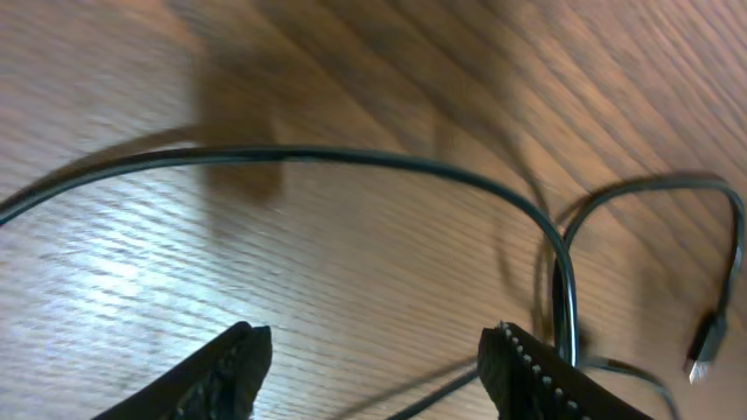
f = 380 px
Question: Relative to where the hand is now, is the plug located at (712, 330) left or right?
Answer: right

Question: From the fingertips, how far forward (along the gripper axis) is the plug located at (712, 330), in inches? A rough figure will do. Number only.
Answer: 4

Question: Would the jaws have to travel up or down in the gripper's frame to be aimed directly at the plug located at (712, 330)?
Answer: down

